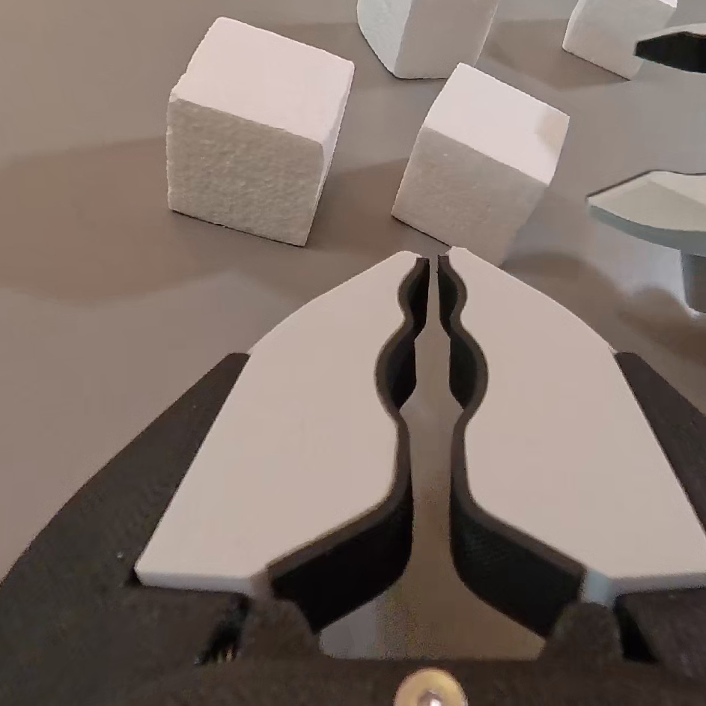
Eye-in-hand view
Input: How far is the spot at pixel [239, 535] from me, looking through this camera?
Output: 73 mm.
Input: Camera distance of the spot at pixel [80, 90]?
Output: 242 mm.
Input: Can you tell if the spot at pixel [651, 493] is more than 40 mm away from the camera?
Output: Yes.
Input: Find the depth of the spot at pixel [9, 262].
Output: 198 mm.
